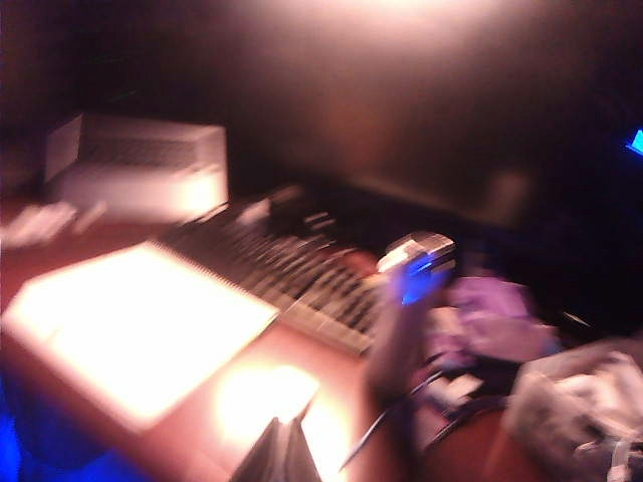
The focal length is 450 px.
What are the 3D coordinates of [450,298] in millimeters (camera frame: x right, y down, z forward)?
(213, 100, 805)

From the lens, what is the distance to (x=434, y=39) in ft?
2.40

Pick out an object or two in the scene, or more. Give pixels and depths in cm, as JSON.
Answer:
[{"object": "box", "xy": [575, 405], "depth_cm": 47.1}]

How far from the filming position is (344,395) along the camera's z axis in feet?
1.87

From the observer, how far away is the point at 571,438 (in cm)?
47.7

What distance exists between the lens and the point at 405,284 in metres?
0.51

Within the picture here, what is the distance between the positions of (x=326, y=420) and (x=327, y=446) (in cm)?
3.6

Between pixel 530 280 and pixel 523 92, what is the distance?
36.1 cm

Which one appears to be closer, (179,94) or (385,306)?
(385,306)

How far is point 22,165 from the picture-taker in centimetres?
95.1

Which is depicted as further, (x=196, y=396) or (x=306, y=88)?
(x=306, y=88)

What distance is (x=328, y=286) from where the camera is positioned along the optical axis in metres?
0.74

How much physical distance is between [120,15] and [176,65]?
0.15 metres

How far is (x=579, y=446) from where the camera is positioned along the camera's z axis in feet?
1.54

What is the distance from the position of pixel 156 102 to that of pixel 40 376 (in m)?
0.68

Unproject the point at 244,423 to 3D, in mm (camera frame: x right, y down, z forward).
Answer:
(-93, 197, 498)

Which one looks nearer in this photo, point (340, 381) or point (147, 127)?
point (340, 381)

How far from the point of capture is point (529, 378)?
1.691ft
